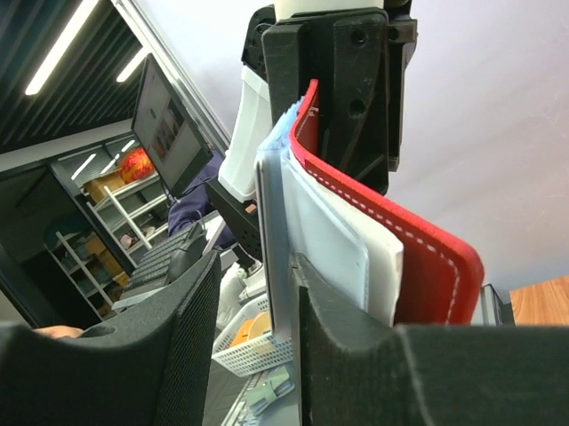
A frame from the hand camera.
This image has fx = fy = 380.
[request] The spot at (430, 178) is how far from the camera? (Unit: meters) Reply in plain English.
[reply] Its depth is about 0.68 metres.
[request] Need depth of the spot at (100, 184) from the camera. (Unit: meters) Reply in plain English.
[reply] Roughly 4.29 metres.
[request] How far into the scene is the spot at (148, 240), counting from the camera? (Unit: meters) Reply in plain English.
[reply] Somewhere near 4.38 metres.
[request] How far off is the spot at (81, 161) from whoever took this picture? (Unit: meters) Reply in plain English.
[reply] I'd say 4.47 metres.
